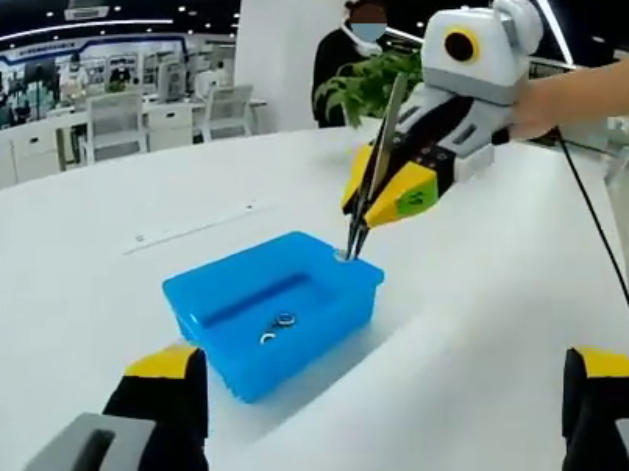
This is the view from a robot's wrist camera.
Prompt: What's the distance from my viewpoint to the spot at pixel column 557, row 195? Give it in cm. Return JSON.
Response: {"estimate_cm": 68.4}

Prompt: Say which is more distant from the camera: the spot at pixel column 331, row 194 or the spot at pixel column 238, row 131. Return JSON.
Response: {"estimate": "spot at pixel column 238, row 131"}

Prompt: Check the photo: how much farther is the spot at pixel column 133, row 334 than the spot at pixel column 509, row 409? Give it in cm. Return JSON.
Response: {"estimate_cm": 7.5}

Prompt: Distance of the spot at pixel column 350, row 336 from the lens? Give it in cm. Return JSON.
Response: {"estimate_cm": 28.8}

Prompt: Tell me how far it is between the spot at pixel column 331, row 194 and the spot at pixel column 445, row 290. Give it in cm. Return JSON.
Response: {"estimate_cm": 33.4}

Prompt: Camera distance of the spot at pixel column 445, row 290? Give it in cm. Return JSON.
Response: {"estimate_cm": 34.6}

